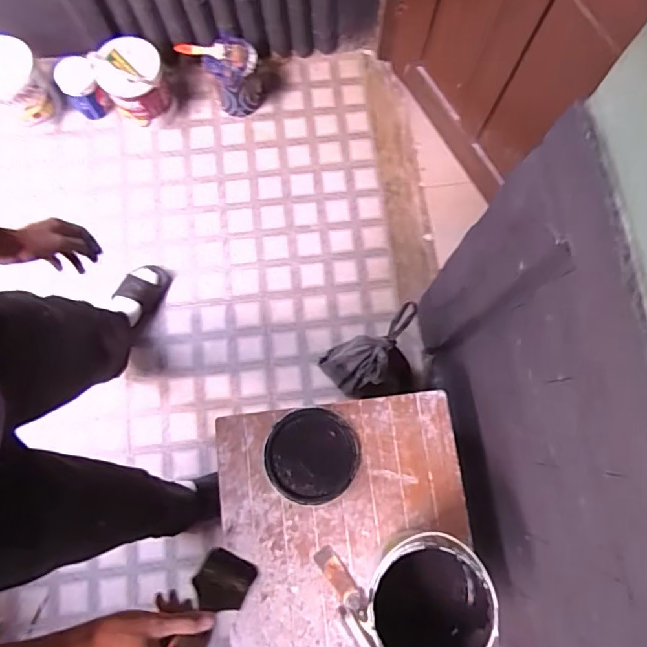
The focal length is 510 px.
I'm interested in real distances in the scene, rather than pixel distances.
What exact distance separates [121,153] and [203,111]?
29.2cm

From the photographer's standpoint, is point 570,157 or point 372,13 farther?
point 372,13

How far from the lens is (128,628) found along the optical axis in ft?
1.694

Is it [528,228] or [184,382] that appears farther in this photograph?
[184,382]

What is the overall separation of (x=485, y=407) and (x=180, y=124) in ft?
4.155

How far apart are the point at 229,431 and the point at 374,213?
884mm

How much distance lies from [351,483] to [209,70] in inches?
48.14

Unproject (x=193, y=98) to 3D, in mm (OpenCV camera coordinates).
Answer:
(-421, -725, 1654)

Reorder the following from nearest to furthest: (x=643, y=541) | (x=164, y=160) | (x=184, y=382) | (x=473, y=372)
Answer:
(x=643, y=541) → (x=473, y=372) → (x=184, y=382) → (x=164, y=160)

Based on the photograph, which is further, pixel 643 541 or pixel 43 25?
pixel 43 25

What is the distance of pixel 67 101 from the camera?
5.194 ft

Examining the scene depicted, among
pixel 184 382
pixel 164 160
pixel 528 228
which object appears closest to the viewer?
pixel 528 228

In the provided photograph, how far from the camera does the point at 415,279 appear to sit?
1.610 metres

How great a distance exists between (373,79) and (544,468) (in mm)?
1399

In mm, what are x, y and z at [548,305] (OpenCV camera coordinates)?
(330, -26, 744)

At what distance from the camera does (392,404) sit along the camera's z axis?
0.994 metres

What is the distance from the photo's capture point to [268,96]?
1.657 meters

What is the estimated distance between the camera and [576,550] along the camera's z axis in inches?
29.26

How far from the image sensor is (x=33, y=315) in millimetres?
758

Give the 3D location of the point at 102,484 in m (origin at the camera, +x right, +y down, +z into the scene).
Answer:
(-0.331, 0.242, 0.767)

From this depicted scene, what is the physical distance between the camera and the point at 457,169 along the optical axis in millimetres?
1620

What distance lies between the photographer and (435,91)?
5.316 feet

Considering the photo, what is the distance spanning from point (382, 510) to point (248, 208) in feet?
3.308
